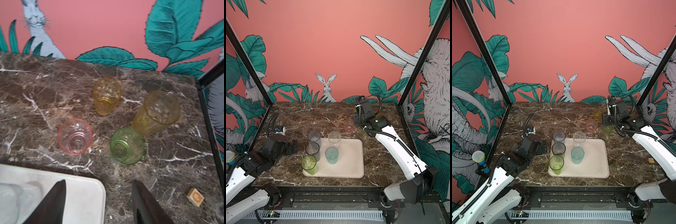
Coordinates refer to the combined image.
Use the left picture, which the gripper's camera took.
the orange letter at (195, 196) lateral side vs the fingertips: right
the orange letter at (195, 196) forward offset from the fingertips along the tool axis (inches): 6
